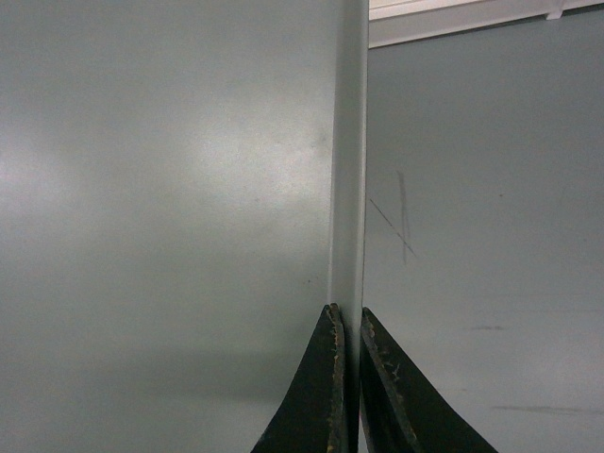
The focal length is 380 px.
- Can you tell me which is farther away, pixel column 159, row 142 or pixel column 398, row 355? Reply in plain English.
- Looks like pixel column 159, row 142.
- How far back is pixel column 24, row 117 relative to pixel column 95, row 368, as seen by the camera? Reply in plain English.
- That's about 0.8 inches.
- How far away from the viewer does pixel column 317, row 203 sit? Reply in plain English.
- Its depth is about 4.4 inches.
